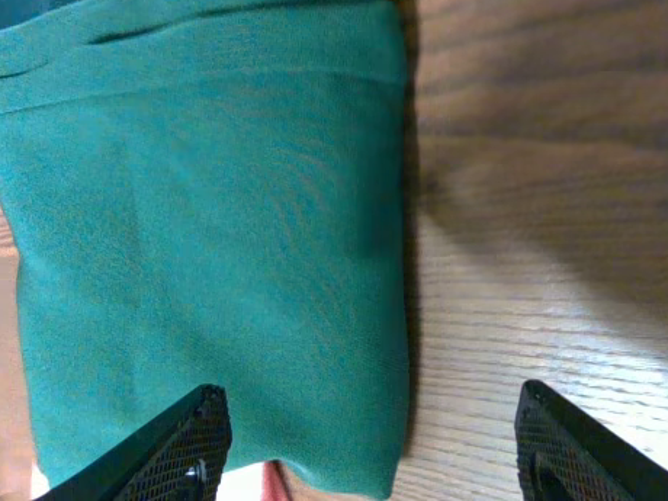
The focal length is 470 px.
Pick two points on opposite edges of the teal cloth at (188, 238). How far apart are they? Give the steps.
Actual span ≈ 12.4 cm
Edge pixels: (15, 239), (402, 237)
Span in the image = √((402 − 15)² + (239 − 237)²) = 387 px
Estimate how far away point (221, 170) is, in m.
0.134
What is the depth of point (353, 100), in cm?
13.4
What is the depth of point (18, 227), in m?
0.150
